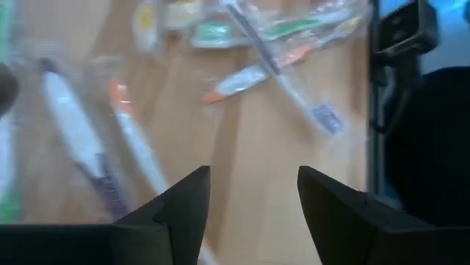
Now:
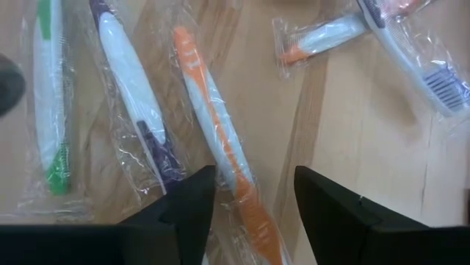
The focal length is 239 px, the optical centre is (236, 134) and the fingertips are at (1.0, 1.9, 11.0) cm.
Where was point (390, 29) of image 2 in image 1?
[286, 75]
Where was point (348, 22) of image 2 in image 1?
[254, 71]
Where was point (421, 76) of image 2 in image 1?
[311, 110]
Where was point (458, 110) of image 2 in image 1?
[335, 135]
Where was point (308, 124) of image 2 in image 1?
[225, 149]
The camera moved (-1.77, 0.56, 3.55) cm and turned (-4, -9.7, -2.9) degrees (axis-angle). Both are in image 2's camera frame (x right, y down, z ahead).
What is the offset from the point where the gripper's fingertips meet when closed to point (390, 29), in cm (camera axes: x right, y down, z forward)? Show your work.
Same point in image 1: (286, 75)
Lens distortion: small
Without the rotation = (286, 75) rotated by (4, 9.7, 2.9) degrees = (335, 57)
Disparity in x = 335 - 390 = -55 px
Pixels from centre = 335 - 236 = 99 px
Depth = (focal length * move right - pixels from centre * move ahead) / disparity = (239 * (-1.77) - 99 * 3.55) / (-55) = (-423.03 - 351.45) / (-55) = -774.48 / (-55) = 14.1 cm
Right of the camera: about 9.2 cm
Down from the camera: about -6.3 cm
From the fingertips = (right, down, depth) - fingertips = (9.2, -6.3, 14.1) - (1.0, 1.9, 11.0) = (8.2, -8.2, 3.1) cm
Would the fingertips close on that exact spot? no
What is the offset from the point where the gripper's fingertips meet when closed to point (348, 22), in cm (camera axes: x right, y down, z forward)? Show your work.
Same point in image 1: (254, 71)
Lens distortion: small
Without the rotation = (254, 71) rotated by (4, 9.7, 2.9) degrees = (300, 53)
Disparity in x = 300 - 348 = -48 px
Pixels from centre = 300 - 236 = 64 px
Depth = (focal length * move right - pixels from centre * move ahead) / disparity = (239 * (-1.77) - 64 * 3.55) / (-48) = (-423.03 - 227.2) / (-48) = -650.23 / (-48) = 13.5 cm
Right of the camera = (x - centre x) * depth / focal length = (348 - 236) * 13.5 / 239 = 6.3 cm
Down from the camera = (y - centre y) * depth / focal length = (22 - 134) * 13.5 / 239 = -6.3 cm
From the fingertips = (right, down, depth) - fingertips = (6.3, -6.3, 13.5) - (1.0, 1.9, 11.0) = (5.3, -8.2, 2.5) cm
Would the fingertips close on that exact spot? no
